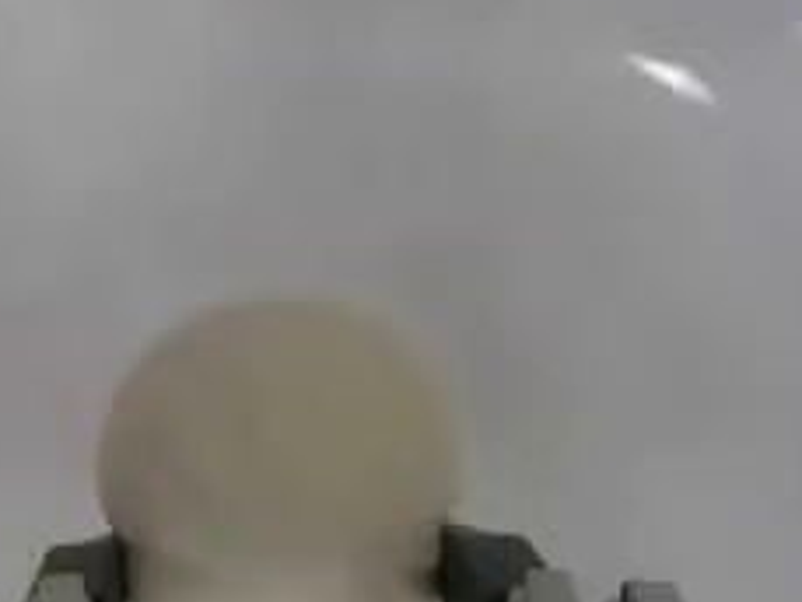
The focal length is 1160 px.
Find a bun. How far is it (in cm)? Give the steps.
Position in the image: (271, 449)
Endpoints: (99, 483), (457, 483)
Size in pixels = 457 - 99 = 358 px
Actual size ~ 7.2 cm
Depth = focal length * actual size / size in pixels = 1160 * 7.2 / 358 = 23.3 cm
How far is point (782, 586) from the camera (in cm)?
31.2
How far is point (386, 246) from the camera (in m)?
0.296
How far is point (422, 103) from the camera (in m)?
0.294
